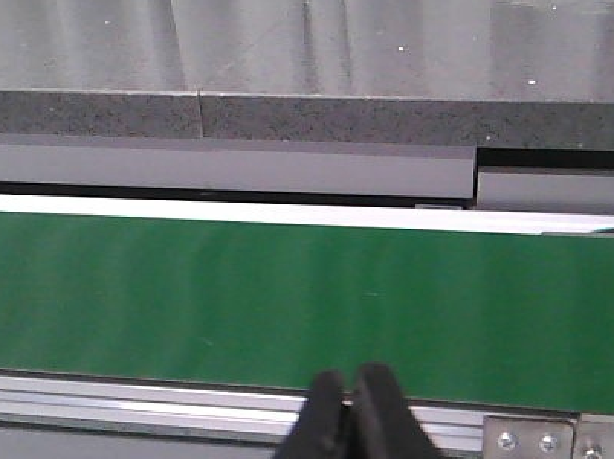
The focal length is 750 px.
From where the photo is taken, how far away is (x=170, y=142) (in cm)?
64.2

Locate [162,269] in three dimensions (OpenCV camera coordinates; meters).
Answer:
(-0.075, 0.021, 0.396)

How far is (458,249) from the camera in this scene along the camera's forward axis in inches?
15.78

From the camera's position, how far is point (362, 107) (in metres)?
0.580

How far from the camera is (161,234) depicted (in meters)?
0.432

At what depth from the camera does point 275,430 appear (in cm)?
30.9

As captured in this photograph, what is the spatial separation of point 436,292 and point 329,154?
272mm

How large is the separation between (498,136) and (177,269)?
0.291 m

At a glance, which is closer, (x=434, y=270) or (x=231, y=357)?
(x=231, y=357)

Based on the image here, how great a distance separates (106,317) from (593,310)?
0.742 feet

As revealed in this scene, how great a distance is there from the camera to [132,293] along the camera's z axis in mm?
375

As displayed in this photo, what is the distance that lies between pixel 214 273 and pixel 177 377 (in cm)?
8.6

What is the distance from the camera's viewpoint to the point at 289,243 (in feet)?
1.362

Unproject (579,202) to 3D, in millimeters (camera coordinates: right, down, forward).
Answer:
(221, -22, 600)

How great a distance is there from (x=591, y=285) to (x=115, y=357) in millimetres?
225

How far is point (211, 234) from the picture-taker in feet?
1.406

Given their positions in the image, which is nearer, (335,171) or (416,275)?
(416,275)

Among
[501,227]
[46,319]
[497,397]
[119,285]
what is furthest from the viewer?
[501,227]

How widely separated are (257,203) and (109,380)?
34.5cm

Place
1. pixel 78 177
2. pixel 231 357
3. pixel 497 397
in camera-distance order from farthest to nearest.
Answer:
pixel 78 177
pixel 231 357
pixel 497 397

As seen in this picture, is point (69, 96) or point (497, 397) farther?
point (69, 96)

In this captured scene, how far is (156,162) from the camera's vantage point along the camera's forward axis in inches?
25.52

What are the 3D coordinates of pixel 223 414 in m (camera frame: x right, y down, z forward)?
(-0.034, 0.075, 0.310)
